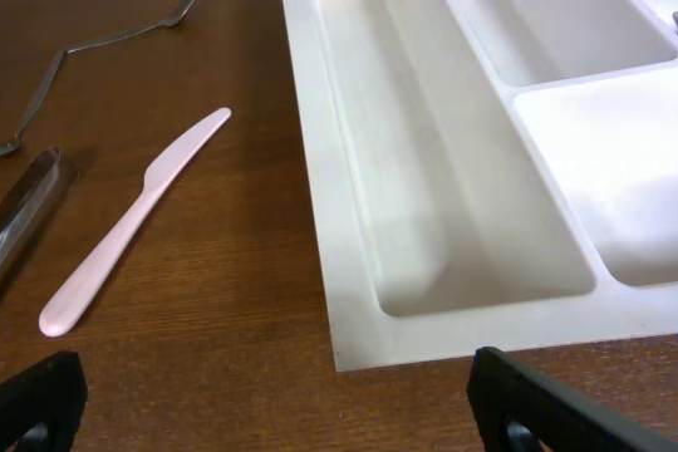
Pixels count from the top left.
sensor-to-pink knife located at (70, 300) distance: 21.8 cm
the pink knife located at (70, 300) L-R distance from jaws: left 11.2 cm
